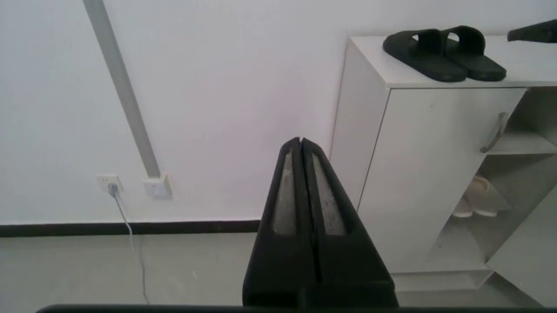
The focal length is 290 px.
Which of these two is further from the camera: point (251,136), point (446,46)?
point (251,136)
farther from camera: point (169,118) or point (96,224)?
point (96,224)
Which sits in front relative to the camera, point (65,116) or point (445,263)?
point (65,116)
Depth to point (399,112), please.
40.5 cm
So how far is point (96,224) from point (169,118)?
47.1 cm
